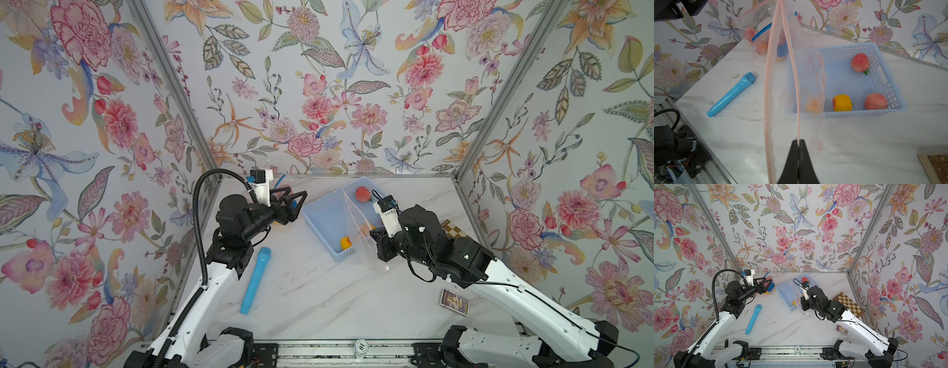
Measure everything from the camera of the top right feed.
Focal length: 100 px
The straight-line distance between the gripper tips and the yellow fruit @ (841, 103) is 0.281 metres.
